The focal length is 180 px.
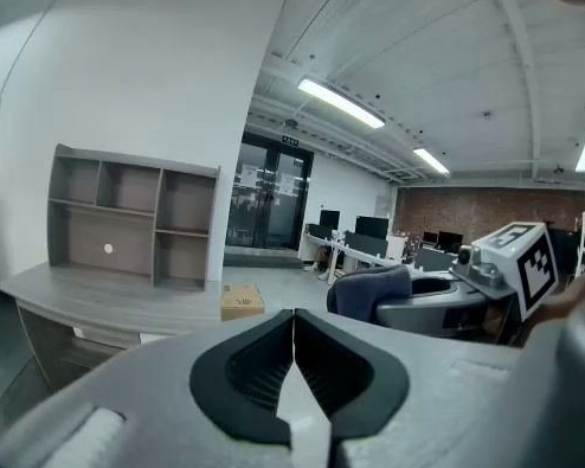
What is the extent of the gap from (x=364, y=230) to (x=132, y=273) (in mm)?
2740

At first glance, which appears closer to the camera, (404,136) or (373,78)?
(373,78)

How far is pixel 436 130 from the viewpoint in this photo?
2184mm

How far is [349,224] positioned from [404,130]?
262.4cm

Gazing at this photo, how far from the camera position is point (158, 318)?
54.5 cm

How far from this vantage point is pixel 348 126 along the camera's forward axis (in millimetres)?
2795

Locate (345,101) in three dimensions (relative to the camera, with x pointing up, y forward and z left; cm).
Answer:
(143.0, 159.9, -56.8)

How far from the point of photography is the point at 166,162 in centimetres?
72.0

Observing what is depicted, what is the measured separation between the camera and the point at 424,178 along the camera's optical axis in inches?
160.98

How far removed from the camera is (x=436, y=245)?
366.7 centimetres

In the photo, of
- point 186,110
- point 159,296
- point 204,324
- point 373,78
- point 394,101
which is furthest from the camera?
point 394,101

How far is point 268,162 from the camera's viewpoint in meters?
3.62

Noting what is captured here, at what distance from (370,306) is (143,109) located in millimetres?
1224

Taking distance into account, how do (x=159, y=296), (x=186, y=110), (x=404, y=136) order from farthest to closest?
(x=404, y=136) → (x=186, y=110) → (x=159, y=296)

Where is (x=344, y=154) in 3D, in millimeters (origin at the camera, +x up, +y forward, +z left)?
(1836, 3816, -1194)

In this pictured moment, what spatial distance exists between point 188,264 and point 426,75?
2797 millimetres

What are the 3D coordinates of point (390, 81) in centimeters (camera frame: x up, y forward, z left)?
(180.5, 153.7, -116.3)

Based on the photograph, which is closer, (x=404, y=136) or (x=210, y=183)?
(x=210, y=183)

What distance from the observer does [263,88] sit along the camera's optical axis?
6.844 ft

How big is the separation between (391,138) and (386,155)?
2.182ft

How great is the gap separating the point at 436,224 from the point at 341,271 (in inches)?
123.80

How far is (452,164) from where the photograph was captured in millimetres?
3069
